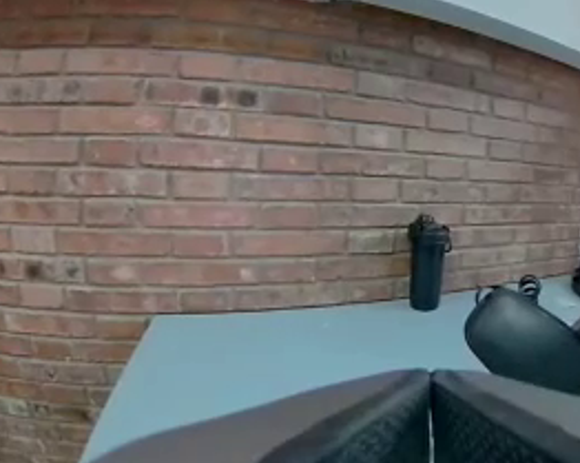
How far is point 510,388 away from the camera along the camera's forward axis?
79mm

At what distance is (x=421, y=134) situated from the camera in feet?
2.33

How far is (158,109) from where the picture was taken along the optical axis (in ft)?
2.20

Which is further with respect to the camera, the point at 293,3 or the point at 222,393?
the point at 293,3

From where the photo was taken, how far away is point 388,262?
0.76 meters

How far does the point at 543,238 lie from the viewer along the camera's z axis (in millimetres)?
793

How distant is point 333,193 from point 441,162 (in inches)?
10.88

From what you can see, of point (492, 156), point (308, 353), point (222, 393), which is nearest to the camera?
point (222, 393)

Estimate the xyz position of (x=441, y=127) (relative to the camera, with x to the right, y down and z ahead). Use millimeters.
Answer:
(347, -251, 708)

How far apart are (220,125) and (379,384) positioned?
2.169 ft

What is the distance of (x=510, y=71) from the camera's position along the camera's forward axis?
2.251 feet

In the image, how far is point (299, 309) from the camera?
76.6cm

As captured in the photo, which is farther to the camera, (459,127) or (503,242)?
(503,242)

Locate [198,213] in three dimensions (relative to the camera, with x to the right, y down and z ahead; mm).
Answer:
(-186, -34, 713)

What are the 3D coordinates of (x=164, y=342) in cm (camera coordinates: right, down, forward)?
(-23.5, 19.9, 63.6)

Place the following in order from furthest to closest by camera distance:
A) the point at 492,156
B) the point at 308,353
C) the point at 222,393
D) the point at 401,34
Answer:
the point at 492,156 > the point at 401,34 > the point at 308,353 > the point at 222,393

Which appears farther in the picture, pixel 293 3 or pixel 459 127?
pixel 459 127

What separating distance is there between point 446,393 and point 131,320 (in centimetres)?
77.3

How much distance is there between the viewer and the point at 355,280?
0.77 metres

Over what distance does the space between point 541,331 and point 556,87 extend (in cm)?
95.2

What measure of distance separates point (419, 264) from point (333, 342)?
9.92 inches

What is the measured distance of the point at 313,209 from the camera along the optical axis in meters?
0.73

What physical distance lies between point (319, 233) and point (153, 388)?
1.396ft
